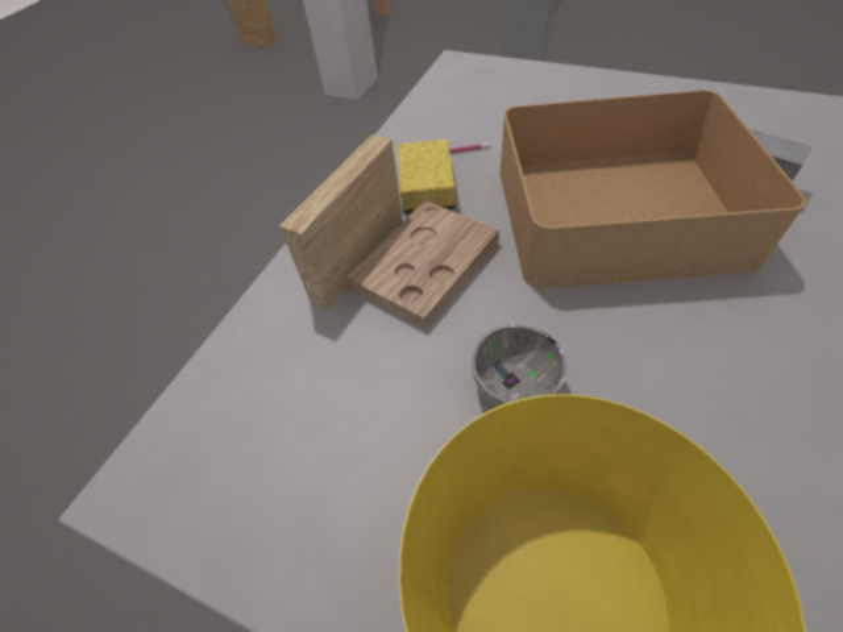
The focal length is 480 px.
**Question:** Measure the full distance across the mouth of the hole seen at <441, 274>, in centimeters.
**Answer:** 2.9 cm

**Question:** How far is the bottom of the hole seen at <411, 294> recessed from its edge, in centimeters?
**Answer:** 0.9 cm

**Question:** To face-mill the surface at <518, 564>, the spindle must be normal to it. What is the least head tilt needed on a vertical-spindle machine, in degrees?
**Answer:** 0 deg

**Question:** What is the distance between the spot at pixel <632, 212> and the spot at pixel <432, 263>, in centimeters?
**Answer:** 28.0 cm

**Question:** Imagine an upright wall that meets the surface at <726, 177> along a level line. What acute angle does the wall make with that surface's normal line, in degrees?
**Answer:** 90 deg

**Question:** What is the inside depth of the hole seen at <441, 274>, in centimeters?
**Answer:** 0.7 cm

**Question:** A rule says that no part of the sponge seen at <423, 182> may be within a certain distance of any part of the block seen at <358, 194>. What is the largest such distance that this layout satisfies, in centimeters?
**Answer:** 0.9 cm

